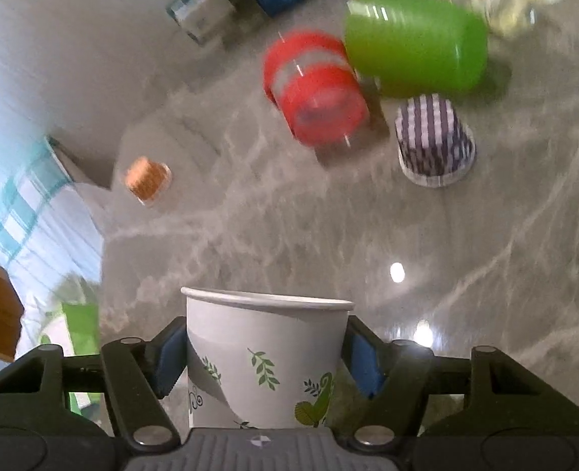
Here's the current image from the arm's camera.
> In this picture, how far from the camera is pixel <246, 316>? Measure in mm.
Roughly 104mm
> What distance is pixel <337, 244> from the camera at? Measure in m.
Roughly 0.228m
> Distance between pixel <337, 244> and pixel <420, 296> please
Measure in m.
Roughly 0.063m
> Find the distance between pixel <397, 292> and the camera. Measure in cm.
Roughly 19.3cm
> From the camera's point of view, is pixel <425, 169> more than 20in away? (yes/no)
No
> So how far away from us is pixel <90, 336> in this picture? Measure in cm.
Roughly 75.9cm
